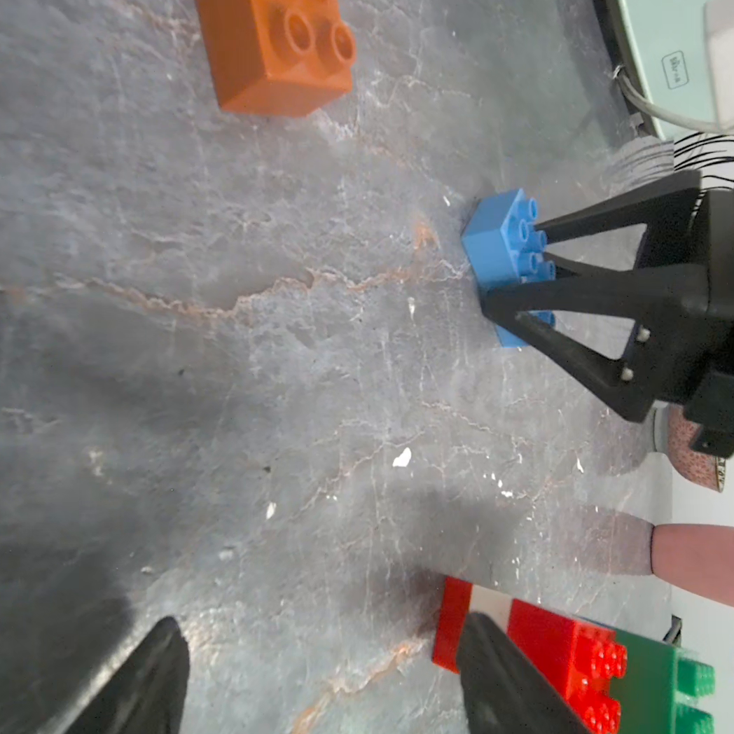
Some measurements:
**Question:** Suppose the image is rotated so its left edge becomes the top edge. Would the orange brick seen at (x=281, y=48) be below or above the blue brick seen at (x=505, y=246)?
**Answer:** above

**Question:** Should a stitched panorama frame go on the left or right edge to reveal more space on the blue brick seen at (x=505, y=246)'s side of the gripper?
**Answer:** right

